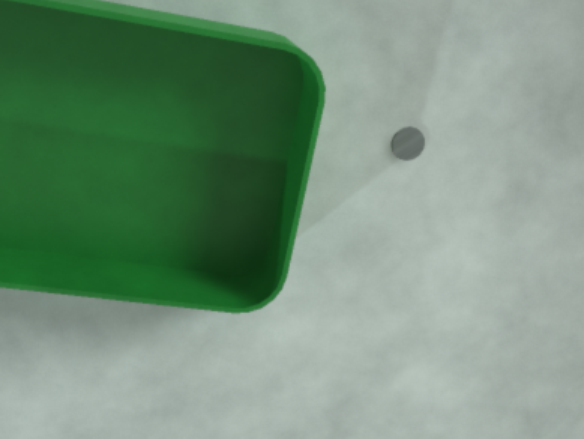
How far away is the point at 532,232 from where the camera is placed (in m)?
0.486

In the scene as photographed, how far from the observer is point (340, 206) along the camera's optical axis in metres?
0.458

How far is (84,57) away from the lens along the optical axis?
0.401m

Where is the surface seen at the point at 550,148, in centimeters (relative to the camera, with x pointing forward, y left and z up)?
(46.8, -15.7, 4.3)

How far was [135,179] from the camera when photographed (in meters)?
0.429

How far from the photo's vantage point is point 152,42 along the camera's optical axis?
0.405 meters

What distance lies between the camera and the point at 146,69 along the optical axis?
0.409m

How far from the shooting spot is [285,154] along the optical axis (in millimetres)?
438

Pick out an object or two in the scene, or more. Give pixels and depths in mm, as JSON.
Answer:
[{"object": "coin", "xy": [407, 143], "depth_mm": 449}, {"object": "tray", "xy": [65, 142], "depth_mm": 415}]

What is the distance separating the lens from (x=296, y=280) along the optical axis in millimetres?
471

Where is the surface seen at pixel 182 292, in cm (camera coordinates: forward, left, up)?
(42.1, 6.2, -4.1)
